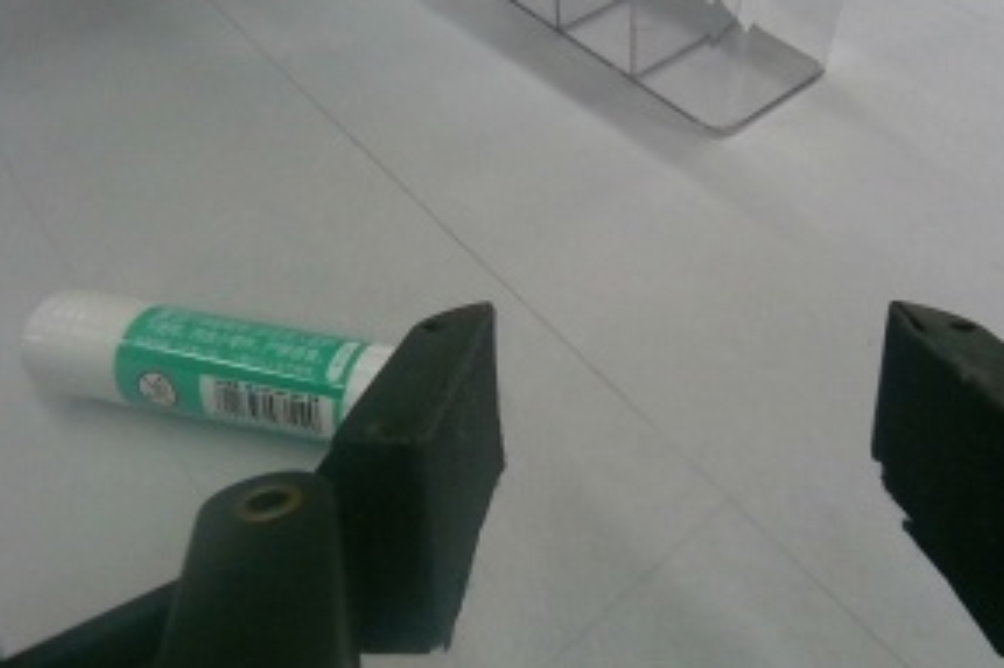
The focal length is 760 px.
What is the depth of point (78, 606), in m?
0.160
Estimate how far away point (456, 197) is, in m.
0.235
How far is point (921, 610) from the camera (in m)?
0.160
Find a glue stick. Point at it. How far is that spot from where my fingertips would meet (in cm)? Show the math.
Where the fingertips would meet: at (680, 375), depth ≈ 11.2 cm
Glue stick: at (120, 347), depth ≈ 17.1 cm
Ahead = object depth - fingertip depth = 17.1 - 11.2 = 5.9 cm
Right of the fingertips ≈ -12.2 cm
Down from the fingertips ≈ -0.2 cm
Total distance = √(ahead² + right² + down²) = √(5.9² + (-12.2)² + (-0.2)²) = 13.6 cm
